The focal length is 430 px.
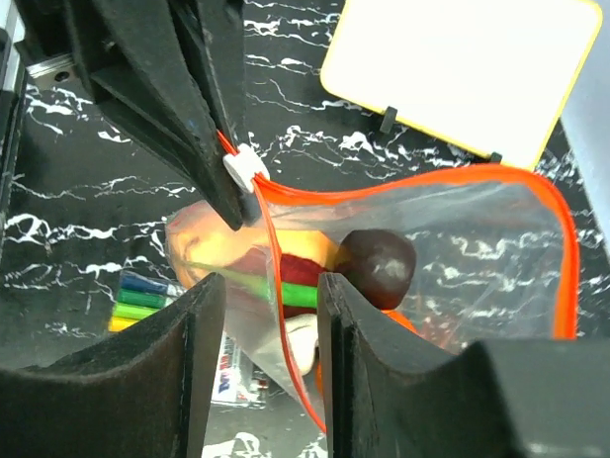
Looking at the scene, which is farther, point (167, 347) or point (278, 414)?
point (278, 414)

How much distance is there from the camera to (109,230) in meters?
0.391

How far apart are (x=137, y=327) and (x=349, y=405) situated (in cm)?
4.8

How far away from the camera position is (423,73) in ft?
1.656

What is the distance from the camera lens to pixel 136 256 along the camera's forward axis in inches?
15.35

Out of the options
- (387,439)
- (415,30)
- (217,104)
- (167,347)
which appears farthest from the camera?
(415,30)

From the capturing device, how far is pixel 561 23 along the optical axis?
0.510 metres

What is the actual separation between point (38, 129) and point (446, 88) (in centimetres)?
44.4

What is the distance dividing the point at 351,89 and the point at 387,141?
78 millimetres

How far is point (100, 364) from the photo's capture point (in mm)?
68

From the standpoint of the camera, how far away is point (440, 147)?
0.553 m

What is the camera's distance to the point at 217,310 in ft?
0.425

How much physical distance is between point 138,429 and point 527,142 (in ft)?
1.903

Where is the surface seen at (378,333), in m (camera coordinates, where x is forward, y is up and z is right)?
(0.089, -0.022, 0.015)

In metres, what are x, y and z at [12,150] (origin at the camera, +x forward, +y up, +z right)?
(0.389, 0.073, -0.272)

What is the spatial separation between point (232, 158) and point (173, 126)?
0.029m

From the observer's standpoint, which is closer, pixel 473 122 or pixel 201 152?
pixel 201 152

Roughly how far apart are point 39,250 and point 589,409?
419mm

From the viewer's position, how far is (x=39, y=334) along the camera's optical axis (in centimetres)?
34.3

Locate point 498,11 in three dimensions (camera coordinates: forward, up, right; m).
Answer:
(0.499, 0.252, 0.224)

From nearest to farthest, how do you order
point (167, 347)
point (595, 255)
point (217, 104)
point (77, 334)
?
point (167, 347) → point (217, 104) → point (77, 334) → point (595, 255)

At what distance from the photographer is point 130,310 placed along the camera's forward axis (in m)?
0.360

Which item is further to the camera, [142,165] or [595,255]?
[595,255]
